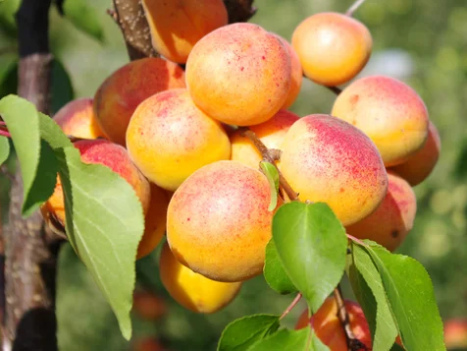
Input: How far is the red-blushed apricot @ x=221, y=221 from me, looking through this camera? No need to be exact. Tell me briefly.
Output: The z-distance from the camera to the red-blushed apricot @ x=221, y=221 is 382 millimetres.
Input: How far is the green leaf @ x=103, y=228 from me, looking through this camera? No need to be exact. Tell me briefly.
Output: The z-distance from the camera to the green leaf @ x=103, y=228 is 357 millimetres.
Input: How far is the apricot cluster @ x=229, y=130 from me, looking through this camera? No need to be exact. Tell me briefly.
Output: The z-distance from the camera to the apricot cluster @ x=229, y=130 is 438 millimetres.
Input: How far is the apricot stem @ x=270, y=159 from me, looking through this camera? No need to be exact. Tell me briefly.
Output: The z-distance from the camera to the apricot stem @ x=270, y=159 is 398 millimetres.
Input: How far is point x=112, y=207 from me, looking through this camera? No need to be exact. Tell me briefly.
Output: The z-distance from the camera to point x=112, y=207 is 360 millimetres.
